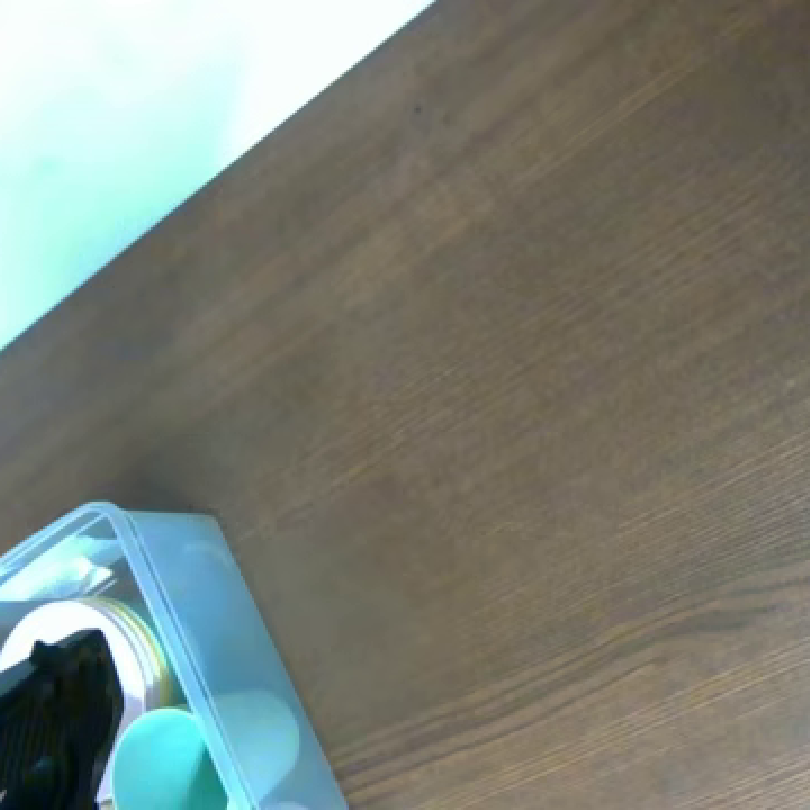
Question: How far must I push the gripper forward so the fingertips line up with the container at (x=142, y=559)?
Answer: 25.3 cm.

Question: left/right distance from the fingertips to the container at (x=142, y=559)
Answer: Left by 18.0 cm.

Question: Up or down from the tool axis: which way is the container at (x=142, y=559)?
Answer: Down.

